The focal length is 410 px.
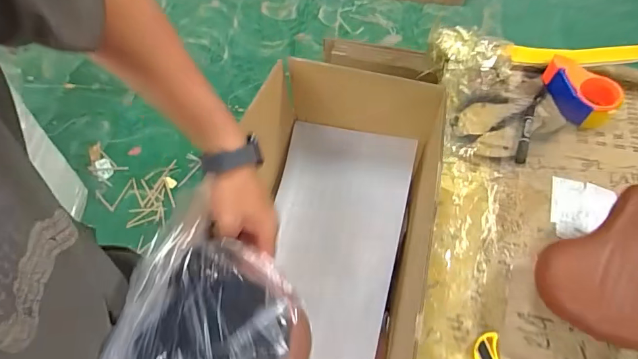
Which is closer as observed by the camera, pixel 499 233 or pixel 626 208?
pixel 626 208

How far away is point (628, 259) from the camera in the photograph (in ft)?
1.897

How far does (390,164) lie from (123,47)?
1.848ft

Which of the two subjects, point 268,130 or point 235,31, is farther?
point 235,31

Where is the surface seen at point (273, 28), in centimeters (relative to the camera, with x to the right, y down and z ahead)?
(-23.7, -79.1, 214.2)

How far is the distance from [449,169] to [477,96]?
0.655 feet

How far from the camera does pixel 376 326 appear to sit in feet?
2.441

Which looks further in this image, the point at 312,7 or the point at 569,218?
the point at 312,7

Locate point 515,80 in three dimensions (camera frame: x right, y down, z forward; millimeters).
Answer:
(426, -216, 886)

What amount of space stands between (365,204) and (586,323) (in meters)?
0.412

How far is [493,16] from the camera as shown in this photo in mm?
2168

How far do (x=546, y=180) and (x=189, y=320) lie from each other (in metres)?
0.689

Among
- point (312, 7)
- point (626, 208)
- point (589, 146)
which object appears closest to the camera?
point (626, 208)

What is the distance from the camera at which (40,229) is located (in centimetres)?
28.3

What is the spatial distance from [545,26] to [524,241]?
6.009 ft

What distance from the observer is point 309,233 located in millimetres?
840

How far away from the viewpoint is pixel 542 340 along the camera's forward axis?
2.114 ft

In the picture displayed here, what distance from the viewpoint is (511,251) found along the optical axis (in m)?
0.720

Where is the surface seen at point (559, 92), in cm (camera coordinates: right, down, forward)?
(48.9, -17.6, 83.0)

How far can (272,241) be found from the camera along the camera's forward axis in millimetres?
479

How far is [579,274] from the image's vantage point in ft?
1.992

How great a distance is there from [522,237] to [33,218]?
0.726 m

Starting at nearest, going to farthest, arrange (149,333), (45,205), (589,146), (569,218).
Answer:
(45,205) < (149,333) < (569,218) < (589,146)
